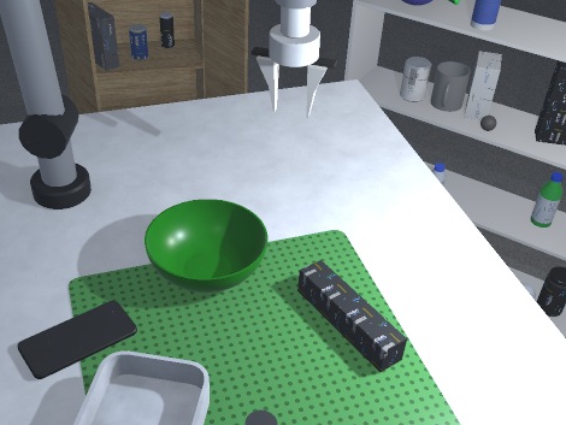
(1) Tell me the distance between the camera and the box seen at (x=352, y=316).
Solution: About 97.5 cm.
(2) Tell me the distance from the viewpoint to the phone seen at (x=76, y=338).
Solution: Estimated at 96.6 cm.
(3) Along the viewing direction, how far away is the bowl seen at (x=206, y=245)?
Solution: That's 113.0 cm.
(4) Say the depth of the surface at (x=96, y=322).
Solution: I'd say 99.1 cm.
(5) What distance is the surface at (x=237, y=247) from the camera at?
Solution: 111.9 cm from the camera.
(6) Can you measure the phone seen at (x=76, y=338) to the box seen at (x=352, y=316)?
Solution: Close to 37.6 cm.
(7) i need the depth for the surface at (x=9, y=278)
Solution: I'd estimate 106.2 cm.
